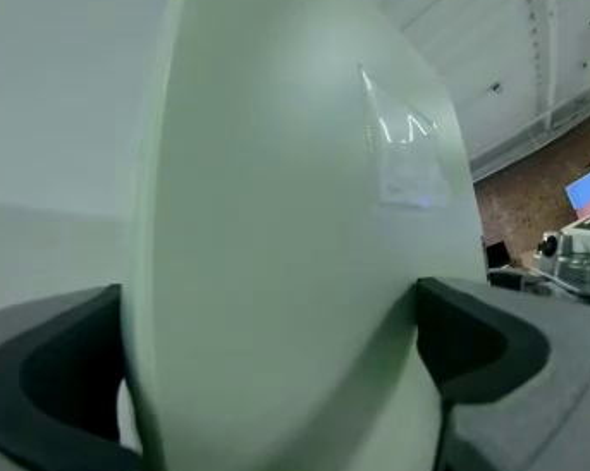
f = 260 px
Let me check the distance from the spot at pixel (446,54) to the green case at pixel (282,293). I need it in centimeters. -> 275.1 cm
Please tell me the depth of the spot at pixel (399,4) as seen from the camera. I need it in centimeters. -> 131.6 cm
